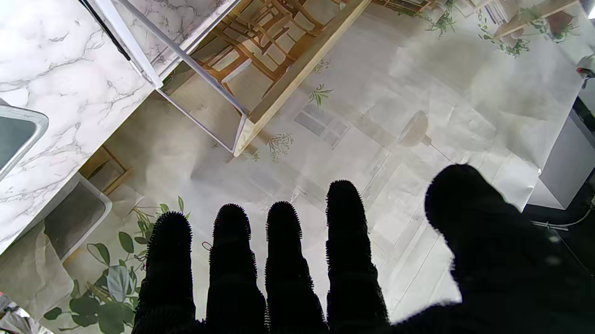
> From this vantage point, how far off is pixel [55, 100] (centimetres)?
27.0 cm
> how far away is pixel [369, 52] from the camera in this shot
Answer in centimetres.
83.1 cm
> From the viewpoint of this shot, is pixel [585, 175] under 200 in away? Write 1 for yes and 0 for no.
1
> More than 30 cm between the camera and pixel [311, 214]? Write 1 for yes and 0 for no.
1
